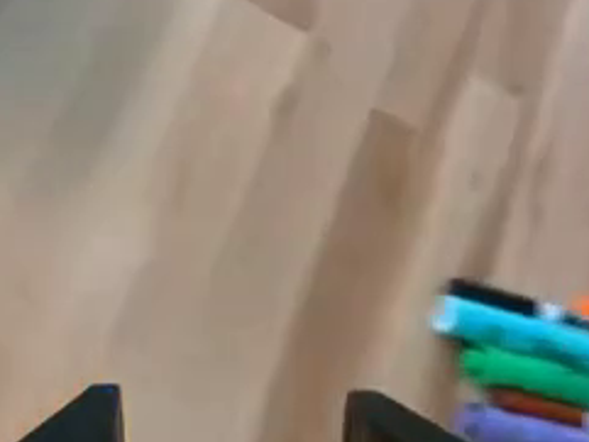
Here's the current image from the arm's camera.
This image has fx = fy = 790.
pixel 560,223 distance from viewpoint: 43.4 cm.
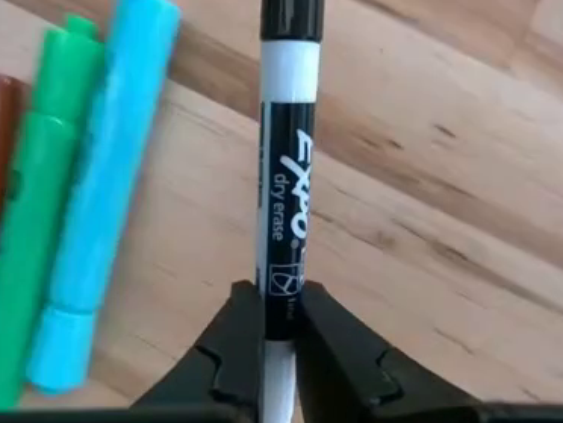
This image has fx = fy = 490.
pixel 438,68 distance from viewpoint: 15.1 cm.
